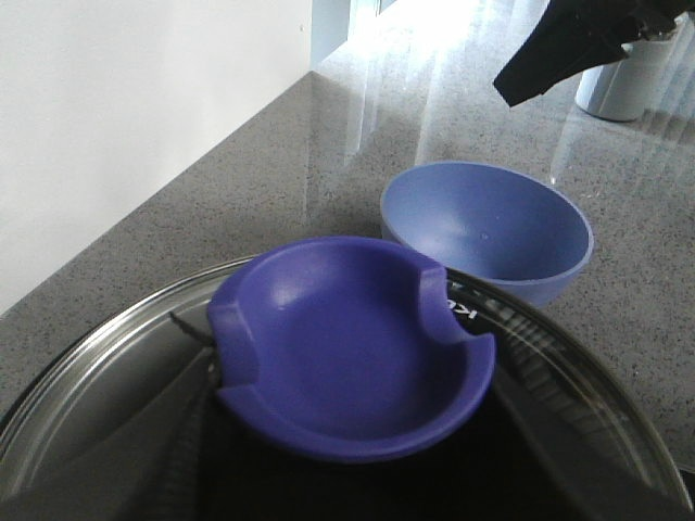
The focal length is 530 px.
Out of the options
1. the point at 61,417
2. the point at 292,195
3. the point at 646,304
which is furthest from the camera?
the point at 292,195

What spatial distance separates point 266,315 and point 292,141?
0.488 m

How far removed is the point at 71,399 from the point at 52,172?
262mm

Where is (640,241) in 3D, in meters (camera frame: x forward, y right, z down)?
(0.495, 0.267, 0.002)

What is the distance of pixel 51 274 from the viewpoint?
0.390 m

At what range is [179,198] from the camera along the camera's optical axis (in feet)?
1.578

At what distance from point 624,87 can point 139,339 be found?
0.678 m

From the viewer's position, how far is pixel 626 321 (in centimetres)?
40.9

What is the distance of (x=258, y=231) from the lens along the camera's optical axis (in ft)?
1.486

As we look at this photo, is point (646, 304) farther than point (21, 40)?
Yes

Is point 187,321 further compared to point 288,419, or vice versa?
point 187,321

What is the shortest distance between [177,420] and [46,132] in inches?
13.09

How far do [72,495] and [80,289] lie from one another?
1.157ft

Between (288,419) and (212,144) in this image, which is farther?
(212,144)

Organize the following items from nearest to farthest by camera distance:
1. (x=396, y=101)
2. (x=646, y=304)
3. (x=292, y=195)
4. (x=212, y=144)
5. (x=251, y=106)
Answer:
1. (x=646, y=304)
2. (x=292, y=195)
3. (x=212, y=144)
4. (x=251, y=106)
5. (x=396, y=101)

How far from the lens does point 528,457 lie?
78 millimetres

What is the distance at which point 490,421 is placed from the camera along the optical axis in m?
0.093

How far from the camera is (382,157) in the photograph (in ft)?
1.890

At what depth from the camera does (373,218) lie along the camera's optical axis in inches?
19.04

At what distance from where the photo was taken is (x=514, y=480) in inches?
3.25

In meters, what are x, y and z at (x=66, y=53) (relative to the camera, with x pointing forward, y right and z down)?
(0.348, -0.181, -0.119)

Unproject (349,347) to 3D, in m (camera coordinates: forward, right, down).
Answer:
(0.113, 0.000, 0.023)
